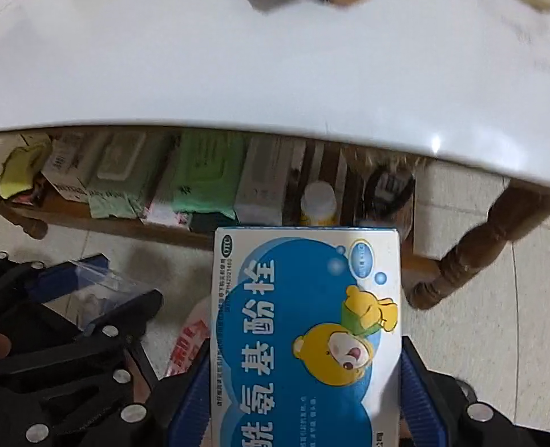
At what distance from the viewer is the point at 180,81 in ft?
0.664

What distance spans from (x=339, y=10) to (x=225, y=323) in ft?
0.777

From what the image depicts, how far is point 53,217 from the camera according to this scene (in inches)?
23.94

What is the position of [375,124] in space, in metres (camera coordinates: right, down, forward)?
(0.052, -0.054, 0.177)

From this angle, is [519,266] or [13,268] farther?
[519,266]

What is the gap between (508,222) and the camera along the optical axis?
31.2cm

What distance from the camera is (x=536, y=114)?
175 mm

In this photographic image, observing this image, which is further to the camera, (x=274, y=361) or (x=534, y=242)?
(x=534, y=242)

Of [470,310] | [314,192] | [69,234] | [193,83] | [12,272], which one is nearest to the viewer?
[12,272]

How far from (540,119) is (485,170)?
0.066 m

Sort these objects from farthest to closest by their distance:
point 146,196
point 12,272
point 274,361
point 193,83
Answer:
point 146,196 → point 193,83 → point 12,272 → point 274,361

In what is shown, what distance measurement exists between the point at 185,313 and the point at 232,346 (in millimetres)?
600

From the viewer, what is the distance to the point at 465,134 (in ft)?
0.557

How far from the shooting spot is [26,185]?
53.5 centimetres

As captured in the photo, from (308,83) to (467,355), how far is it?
622 mm

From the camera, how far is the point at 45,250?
2.473 feet

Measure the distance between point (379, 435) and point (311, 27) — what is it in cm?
24.0

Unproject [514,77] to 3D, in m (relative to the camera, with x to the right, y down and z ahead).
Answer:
(0.164, -0.109, 0.190)

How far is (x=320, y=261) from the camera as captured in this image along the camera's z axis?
10.9 cm

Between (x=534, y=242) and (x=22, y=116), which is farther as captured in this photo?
(x=534, y=242)

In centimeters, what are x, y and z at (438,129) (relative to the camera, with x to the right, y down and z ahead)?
(8.7, -5.3, 17.2)

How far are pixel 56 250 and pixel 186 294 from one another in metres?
0.384

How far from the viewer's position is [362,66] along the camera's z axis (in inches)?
7.71
